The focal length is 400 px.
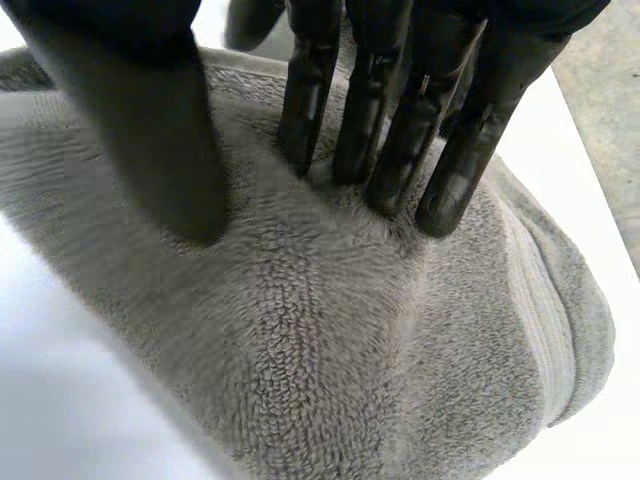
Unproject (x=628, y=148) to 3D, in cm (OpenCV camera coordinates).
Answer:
(49.4, -14.0, 61.7)

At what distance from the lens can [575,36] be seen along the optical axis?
2.315 ft

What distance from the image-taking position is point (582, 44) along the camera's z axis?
695 mm

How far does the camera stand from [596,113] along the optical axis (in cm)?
66.1

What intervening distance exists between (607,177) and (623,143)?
0.186ft

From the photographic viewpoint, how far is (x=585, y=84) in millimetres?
681

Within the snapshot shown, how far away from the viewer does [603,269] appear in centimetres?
51.0

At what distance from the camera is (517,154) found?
18.82 inches

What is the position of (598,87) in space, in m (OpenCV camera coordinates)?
(0.480, -0.254, 0.664)

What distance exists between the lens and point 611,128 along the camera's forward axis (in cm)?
64.0

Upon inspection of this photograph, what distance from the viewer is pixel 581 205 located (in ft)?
1.803

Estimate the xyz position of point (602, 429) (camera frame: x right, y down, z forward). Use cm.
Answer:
(27.1, 18.3, 37.0)

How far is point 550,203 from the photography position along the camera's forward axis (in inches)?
19.10
